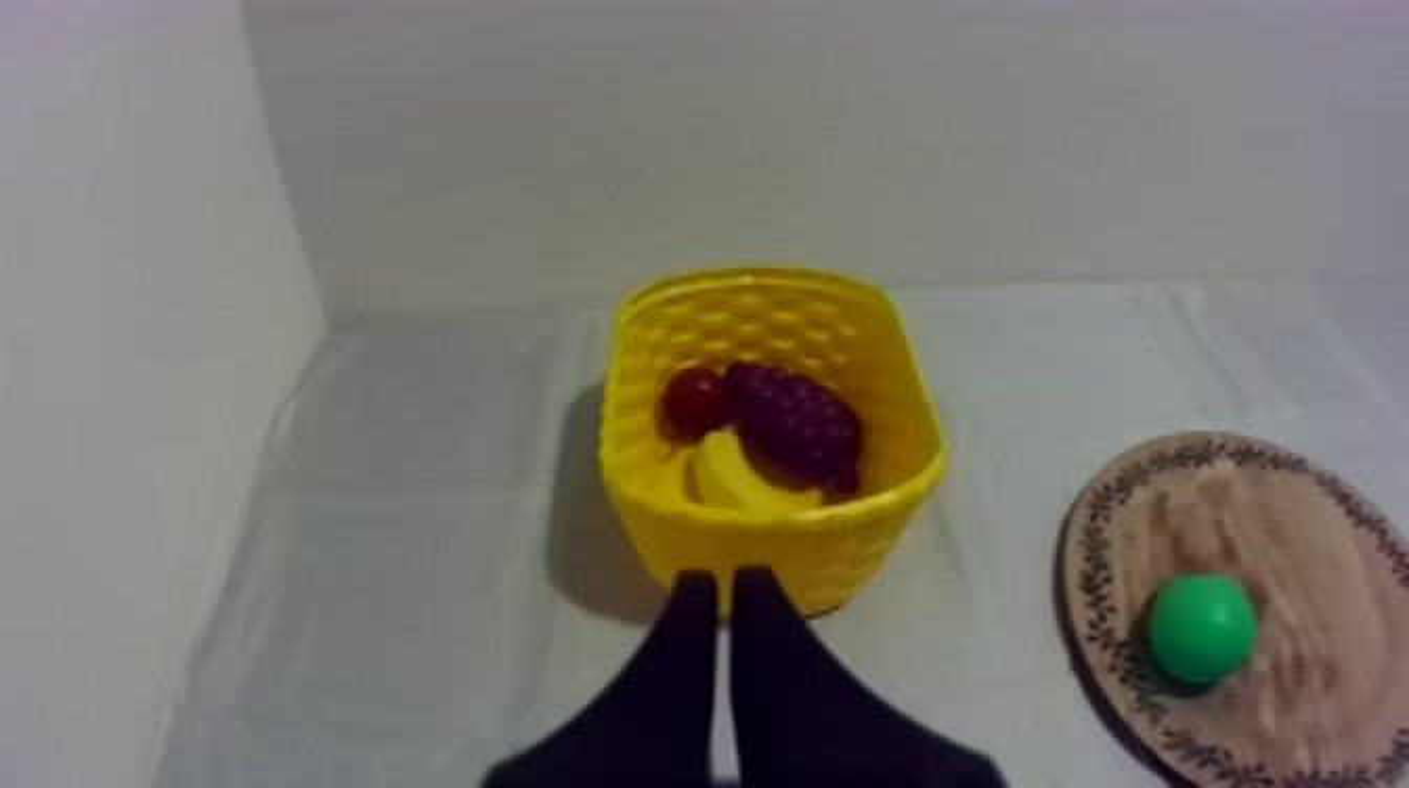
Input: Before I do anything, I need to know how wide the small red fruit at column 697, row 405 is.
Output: 1.8 inches.
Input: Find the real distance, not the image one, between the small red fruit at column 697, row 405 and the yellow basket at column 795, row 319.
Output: 3.8 inches.
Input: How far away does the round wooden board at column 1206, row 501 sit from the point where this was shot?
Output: 20.6 inches.
